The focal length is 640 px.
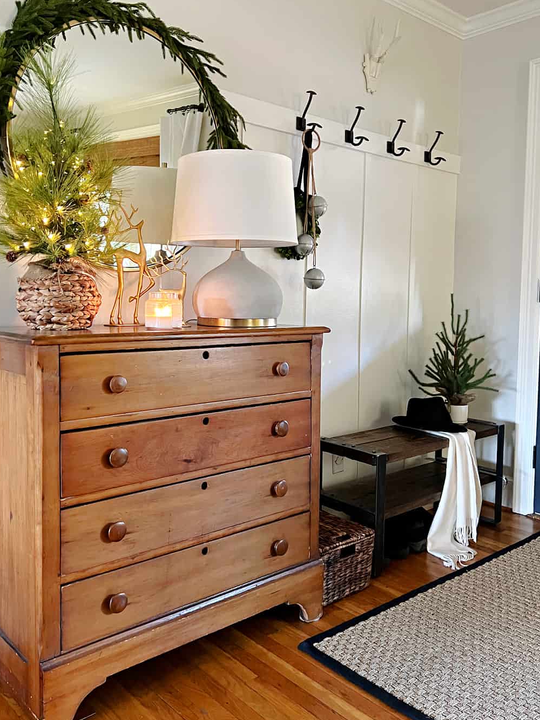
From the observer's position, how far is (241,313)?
6.70ft

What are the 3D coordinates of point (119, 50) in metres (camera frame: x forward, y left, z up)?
(2.08, 0.50, 1.03)

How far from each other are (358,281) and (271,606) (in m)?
1.60

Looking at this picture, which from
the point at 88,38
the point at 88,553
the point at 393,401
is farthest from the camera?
the point at 393,401

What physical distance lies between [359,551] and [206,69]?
75.1 inches

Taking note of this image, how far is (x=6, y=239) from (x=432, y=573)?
6.68 feet

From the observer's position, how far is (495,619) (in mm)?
2269

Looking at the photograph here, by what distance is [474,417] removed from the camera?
3637 millimetres

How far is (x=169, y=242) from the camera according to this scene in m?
2.17

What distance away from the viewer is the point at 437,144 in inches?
137

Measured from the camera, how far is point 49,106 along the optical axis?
1913mm

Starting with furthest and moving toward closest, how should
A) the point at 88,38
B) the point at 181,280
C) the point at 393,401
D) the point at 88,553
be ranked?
the point at 393,401, the point at 181,280, the point at 88,38, the point at 88,553

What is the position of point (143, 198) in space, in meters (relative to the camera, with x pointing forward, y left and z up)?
(2.15, 0.43, 0.55)

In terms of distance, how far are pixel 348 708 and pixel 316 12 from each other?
269 cm

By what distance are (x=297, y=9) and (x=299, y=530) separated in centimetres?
215

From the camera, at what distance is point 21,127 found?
1.87 meters

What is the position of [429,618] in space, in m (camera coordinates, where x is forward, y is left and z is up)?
(2.26, -0.55, -0.89)

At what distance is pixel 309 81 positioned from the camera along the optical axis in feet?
9.18

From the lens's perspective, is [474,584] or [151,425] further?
[474,584]

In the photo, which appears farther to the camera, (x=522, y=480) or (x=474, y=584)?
(x=522, y=480)

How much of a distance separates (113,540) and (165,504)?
0.18 m

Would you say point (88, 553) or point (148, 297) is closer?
point (88, 553)

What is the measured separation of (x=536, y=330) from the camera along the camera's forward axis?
11.0ft
